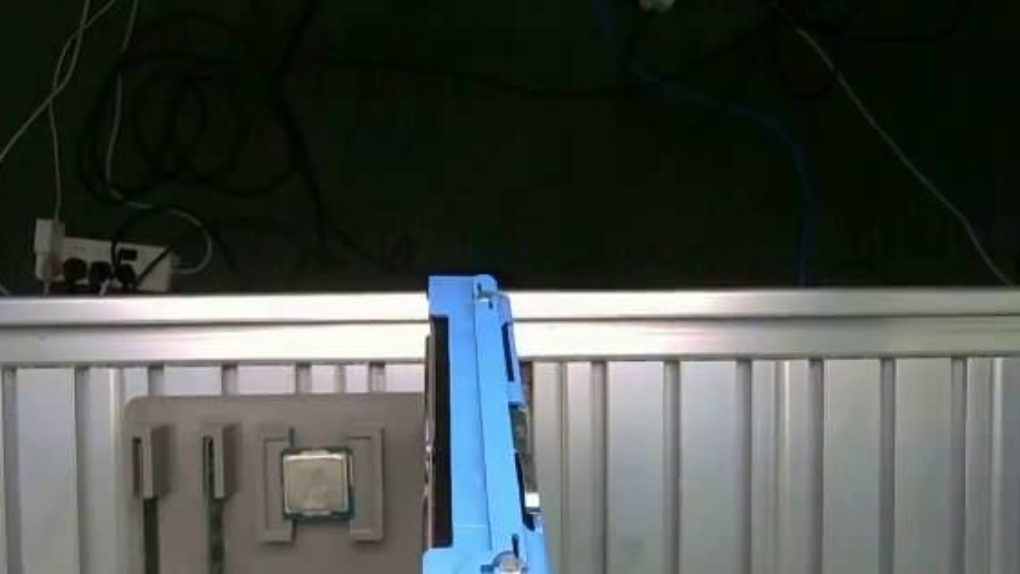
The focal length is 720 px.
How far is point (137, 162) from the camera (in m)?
1.224
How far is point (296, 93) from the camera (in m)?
1.217
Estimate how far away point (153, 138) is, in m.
1.223
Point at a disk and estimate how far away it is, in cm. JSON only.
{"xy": [470, 435], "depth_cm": 16.7}
